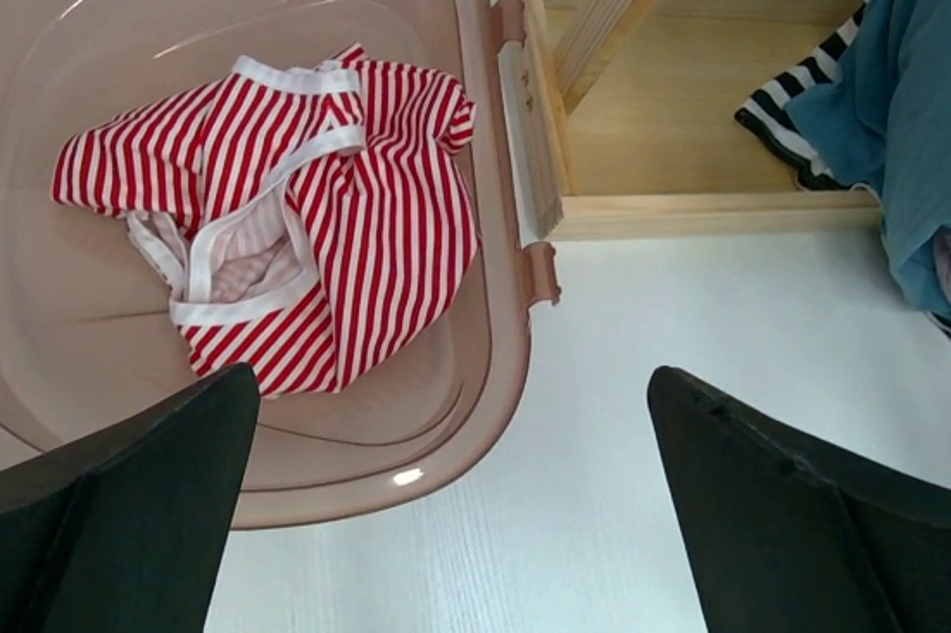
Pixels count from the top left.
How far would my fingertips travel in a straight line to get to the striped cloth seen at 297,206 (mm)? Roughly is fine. roughly 276 mm
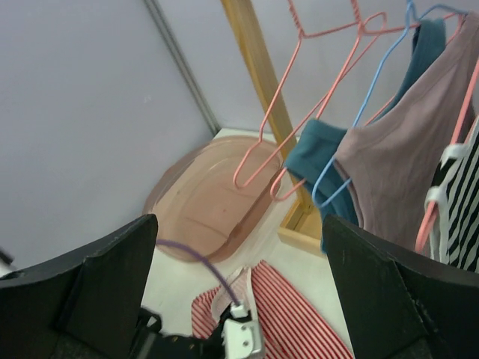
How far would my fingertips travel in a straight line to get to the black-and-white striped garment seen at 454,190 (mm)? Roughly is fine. roughly 226 mm
